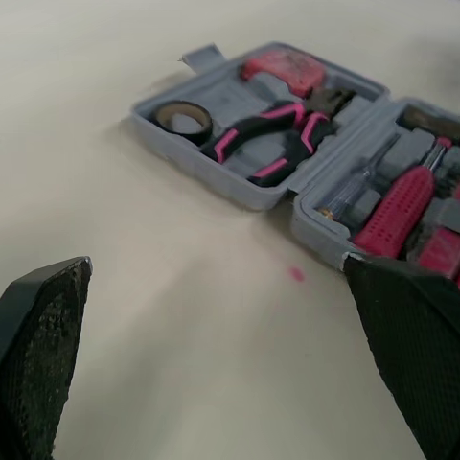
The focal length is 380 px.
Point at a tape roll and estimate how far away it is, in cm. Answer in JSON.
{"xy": [164, 114], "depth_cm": 24.3}
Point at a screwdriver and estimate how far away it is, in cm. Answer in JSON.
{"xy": [383, 237], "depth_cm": 19.5}
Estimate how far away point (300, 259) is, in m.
0.196
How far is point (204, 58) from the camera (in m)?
0.300
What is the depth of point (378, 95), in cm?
30.5
